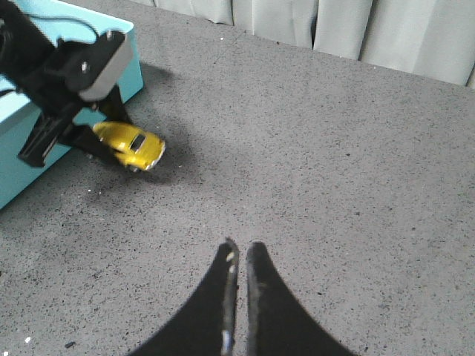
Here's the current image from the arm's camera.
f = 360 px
side-to-side offset of the box at pixel (15,175) from fingertips
I need it in centimetres.
Answer:
26.2 cm left.
My fingers vs the beetle at pixel (133,146): how far apart, left to right? I need it in centimetres.
Answer:
11.7 cm left.
How far off is the box at pixel (15,175) from whoever took this picture? I need it in centimetres.
Answer:
43.4 cm.
